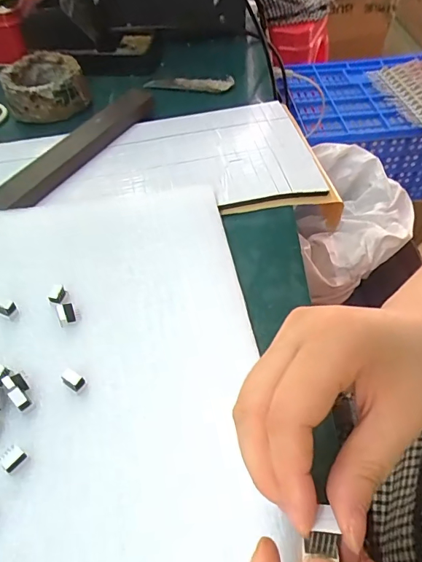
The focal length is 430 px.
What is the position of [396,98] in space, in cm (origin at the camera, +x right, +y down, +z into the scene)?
(45.7, -45.0, 110.7)

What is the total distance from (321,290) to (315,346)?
0.59 m

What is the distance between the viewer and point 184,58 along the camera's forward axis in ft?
1.90

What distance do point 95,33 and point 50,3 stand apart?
0.05 meters

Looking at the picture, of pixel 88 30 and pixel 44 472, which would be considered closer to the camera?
pixel 44 472

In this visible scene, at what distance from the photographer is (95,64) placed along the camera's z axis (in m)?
0.52

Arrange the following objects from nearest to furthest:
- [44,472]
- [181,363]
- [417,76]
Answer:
[44,472]
[181,363]
[417,76]

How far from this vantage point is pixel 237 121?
0.45 metres

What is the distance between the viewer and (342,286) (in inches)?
28.61

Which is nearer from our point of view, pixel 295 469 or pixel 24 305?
pixel 295 469

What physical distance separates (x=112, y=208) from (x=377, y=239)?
0.55 metres

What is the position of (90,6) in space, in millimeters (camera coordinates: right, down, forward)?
(-138, -313, 514)

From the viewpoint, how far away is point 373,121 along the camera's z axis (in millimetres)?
1055

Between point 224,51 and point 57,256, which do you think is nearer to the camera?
point 57,256

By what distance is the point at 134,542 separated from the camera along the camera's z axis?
0.20m

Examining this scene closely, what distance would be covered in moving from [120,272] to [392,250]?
61.8 centimetres

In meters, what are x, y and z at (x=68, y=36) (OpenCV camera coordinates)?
(-0.165, -0.281, 0.514)

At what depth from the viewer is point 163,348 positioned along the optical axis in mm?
268

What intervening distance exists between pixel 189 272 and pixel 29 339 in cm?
11.5

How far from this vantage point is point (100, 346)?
0.27 metres

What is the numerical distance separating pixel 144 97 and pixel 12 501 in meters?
0.40

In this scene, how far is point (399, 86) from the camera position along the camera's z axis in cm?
113.8

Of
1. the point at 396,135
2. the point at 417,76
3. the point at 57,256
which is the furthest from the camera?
the point at 417,76
